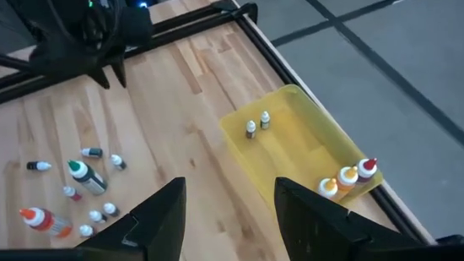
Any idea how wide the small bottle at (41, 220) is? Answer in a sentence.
The real-world width of the small bottle at (41, 220) is close to 3.3 centimeters.
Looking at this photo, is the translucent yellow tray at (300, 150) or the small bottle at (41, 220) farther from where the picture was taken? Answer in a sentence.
Of the translucent yellow tray at (300, 150) and the small bottle at (41, 220), the one farther from the camera is the translucent yellow tray.
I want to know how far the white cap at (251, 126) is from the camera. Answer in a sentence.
The distance from the camera to the white cap at (251, 126) is 55.9 centimeters.
